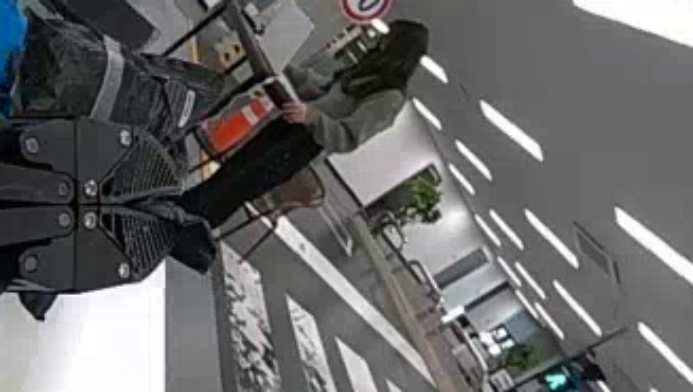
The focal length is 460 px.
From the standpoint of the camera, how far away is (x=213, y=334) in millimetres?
2201

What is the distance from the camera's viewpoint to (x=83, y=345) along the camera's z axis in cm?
44.5

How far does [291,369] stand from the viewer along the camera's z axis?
2729 mm

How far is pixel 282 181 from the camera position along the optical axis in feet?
6.992

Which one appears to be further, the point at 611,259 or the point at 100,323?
the point at 611,259

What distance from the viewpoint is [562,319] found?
23.447ft

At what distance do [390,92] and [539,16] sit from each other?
94.72 inches

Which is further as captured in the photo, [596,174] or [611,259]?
[611,259]

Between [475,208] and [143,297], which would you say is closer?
[143,297]

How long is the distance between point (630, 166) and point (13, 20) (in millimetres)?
4159

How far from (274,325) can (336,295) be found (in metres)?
1.914

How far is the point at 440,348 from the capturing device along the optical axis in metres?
6.904

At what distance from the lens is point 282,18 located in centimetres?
187.0

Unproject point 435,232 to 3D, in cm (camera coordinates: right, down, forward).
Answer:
(148.3, 61.0, 782.1)

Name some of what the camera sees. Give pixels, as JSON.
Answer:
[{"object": "package", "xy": [113, 81]}]

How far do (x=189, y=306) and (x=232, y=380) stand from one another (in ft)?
1.321

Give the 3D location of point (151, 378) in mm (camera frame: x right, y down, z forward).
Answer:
(-221, 207, 505)

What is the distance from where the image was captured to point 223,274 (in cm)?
270.5
